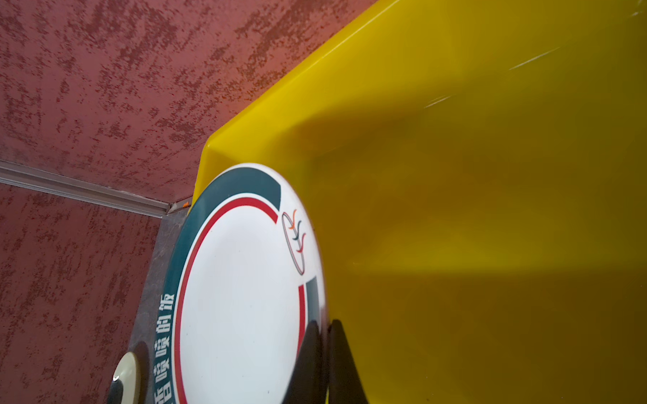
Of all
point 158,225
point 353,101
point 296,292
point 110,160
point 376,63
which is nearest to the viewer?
point 296,292

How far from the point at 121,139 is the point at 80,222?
0.36 meters

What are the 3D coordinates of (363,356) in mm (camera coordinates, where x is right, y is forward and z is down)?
(30, 186, 111)

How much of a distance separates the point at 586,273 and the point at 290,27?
0.757 ft

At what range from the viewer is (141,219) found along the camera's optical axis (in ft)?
2.11

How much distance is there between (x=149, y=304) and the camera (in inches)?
20.74

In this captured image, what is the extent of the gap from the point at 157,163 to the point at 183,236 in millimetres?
292

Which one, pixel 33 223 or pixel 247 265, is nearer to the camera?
pixel 247 265

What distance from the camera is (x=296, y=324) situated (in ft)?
0.39

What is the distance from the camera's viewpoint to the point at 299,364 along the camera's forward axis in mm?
72

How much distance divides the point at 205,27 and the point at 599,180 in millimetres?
268

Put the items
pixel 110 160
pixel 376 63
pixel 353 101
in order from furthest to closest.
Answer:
pixel 110 160 → pixel 353 101 → pixel 376 63

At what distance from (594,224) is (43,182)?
0.83 meters

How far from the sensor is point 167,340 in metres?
0.19

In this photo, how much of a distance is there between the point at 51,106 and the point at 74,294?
451mm

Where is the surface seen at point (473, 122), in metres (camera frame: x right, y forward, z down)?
(0.110, 0.178, -0.055)

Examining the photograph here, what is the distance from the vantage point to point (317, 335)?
85 mm

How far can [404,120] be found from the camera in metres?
0.21

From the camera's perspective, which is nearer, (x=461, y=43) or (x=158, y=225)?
(x=461, y=43)

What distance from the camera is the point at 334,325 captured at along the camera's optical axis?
0.09 m

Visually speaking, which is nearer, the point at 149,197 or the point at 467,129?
the point at 467,129

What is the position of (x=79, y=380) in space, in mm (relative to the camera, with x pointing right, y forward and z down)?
(-530, 516, 363)

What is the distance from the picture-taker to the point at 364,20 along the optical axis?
153 millimetres
